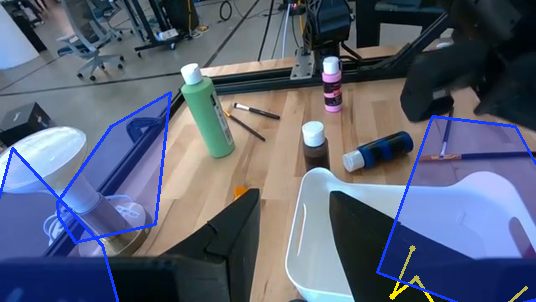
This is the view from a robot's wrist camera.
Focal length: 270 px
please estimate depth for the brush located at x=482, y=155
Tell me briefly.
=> I'd say 14.5 in.
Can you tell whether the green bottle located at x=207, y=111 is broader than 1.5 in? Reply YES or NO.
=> YES
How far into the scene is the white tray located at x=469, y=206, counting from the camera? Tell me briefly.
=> It's 11.0 in away.
